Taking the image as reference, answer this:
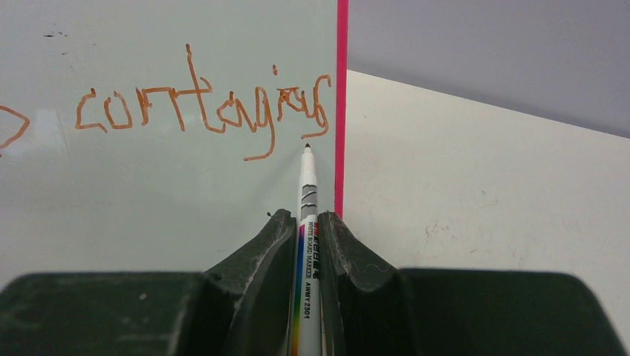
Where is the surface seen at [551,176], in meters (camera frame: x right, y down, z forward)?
(0.316, -0.001, 0.422)

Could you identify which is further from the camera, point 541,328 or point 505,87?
point 505,87

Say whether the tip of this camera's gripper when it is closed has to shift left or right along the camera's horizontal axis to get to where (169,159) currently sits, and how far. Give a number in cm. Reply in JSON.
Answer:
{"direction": "left", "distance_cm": 8.6}

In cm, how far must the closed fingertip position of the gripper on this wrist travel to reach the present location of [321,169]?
7.3

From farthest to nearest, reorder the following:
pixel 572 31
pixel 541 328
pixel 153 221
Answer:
pixel 572 31 → pixel 153 221 → pixel 541 328

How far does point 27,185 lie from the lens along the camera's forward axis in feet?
0.636

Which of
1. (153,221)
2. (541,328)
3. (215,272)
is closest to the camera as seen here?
(541,328)

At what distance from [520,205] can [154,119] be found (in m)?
0.411

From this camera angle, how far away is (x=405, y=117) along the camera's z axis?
466 mm

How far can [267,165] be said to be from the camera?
0.693 feet

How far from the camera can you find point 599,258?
1.184 ft

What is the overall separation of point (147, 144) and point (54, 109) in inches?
1.97

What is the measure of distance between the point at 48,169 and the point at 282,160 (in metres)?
0.140

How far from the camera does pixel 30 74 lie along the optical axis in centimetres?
16.7

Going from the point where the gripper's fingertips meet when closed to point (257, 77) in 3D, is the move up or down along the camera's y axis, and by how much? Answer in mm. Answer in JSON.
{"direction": "up", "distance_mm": 76}

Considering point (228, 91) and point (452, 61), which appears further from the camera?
point (452, 61)

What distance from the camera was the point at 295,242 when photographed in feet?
0.407

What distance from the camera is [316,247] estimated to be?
0.392ft

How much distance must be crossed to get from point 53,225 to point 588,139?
0.635 m

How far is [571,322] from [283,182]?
194mm

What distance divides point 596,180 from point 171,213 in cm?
51.7

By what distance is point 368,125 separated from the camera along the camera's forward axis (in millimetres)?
452

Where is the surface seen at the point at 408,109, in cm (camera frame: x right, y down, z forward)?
(14.2, -10.1, 47.6)

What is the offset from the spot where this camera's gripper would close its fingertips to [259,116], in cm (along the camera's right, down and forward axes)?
(-2.9, -5.6, 4.6)

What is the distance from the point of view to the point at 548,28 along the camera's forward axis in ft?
1.296

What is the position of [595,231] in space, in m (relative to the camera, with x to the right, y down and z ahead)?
(0.338, 0.064, 0.380)

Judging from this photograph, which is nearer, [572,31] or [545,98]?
[572,31]
